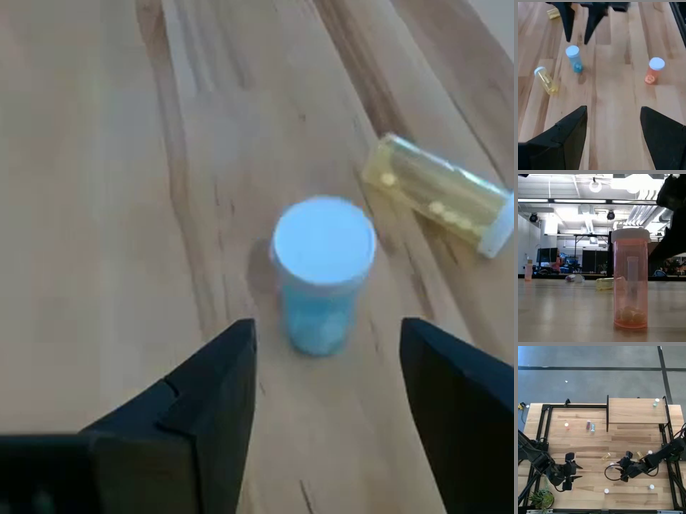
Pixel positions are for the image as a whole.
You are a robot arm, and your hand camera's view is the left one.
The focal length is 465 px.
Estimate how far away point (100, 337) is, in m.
0.170
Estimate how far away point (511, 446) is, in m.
0.062
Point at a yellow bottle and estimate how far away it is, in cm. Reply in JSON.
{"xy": [449, 193], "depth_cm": 18.6}
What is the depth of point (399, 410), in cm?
15.6
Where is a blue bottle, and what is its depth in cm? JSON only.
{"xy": [323, 291], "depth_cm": 11.2}
